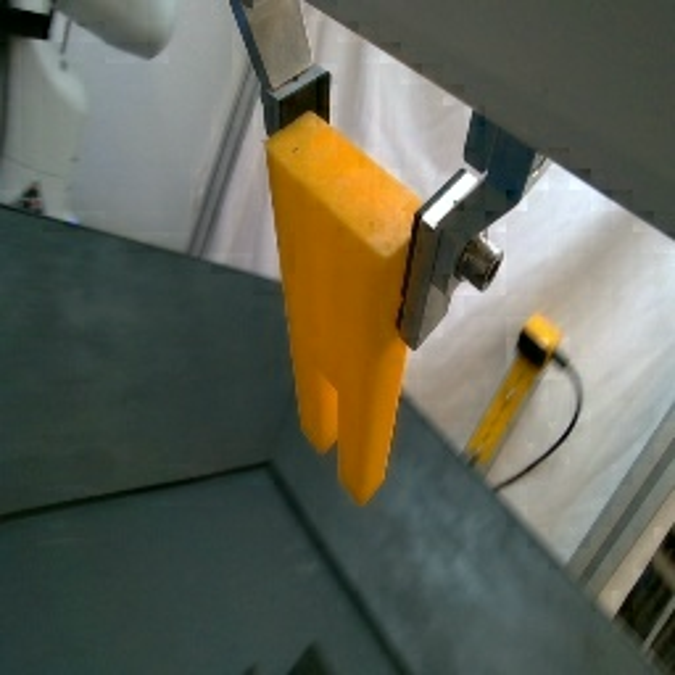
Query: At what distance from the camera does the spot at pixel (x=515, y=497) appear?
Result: ~620 millimeters
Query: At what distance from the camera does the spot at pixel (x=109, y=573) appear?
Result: ~371 millimeters
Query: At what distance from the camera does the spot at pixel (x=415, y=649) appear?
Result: ~468 millimeters
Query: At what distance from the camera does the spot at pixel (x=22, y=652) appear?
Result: ~298 millimeters
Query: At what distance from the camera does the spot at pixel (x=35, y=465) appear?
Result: ~371 millimeters
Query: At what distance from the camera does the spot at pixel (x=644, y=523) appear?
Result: ~491 millimeters
